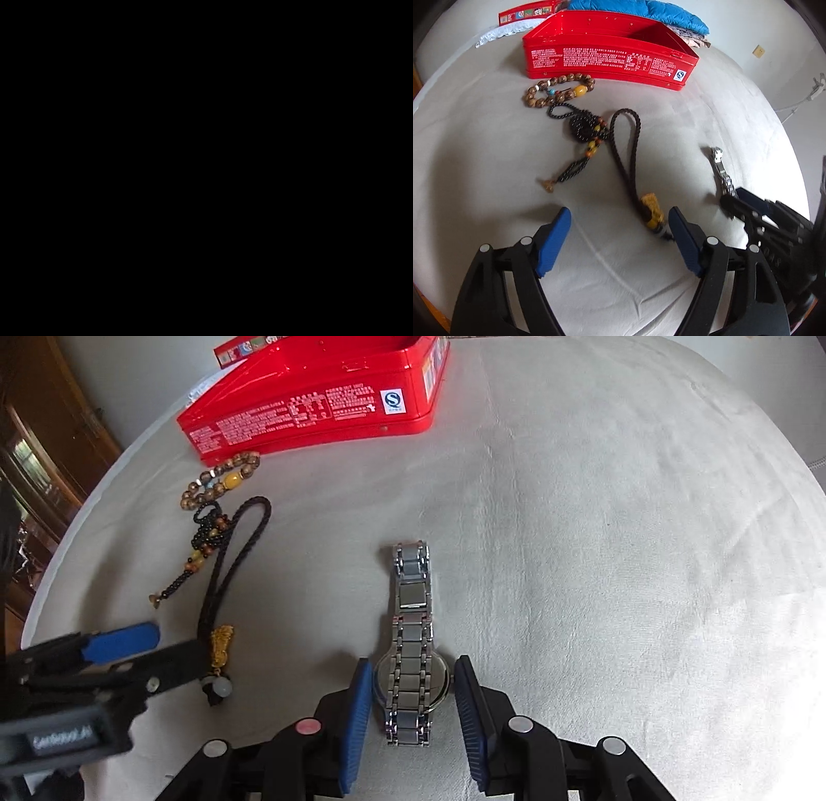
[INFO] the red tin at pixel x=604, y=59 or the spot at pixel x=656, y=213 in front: The spot at pixel x=656, y=213.
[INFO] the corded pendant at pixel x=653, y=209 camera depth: 13.3 cm.
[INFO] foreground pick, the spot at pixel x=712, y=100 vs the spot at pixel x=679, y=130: The spot at pixel x=679, y=130.
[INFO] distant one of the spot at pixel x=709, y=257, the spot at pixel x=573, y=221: The spot at pixel x=573, y=221.
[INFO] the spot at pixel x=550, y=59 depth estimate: 15.6 cm.
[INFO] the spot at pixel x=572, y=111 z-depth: 16.1 cm.
